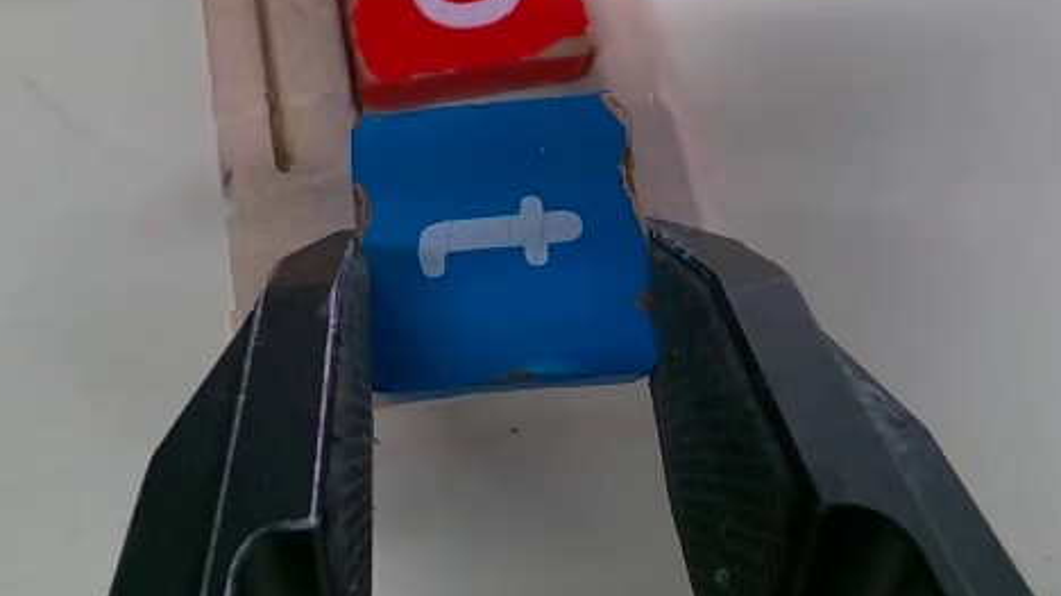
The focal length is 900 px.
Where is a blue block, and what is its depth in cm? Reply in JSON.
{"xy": [504, 291], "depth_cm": 9.4}
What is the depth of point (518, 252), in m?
0.096
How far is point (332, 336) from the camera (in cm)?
7.6
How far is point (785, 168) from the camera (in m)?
0.126
